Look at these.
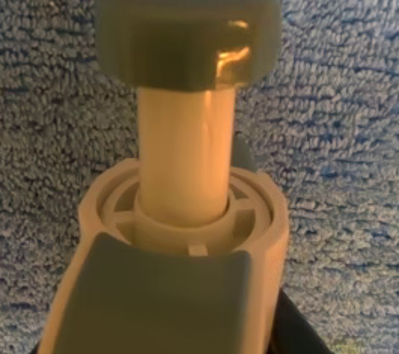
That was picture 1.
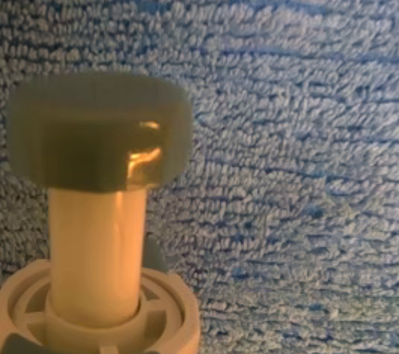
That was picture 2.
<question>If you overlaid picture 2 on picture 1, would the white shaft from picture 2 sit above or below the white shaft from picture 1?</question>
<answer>below</answer>
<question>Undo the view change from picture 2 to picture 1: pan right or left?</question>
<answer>right</answer>
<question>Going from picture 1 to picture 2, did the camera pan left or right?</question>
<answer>right</answer>
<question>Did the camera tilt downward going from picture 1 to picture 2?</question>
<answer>no</answer>
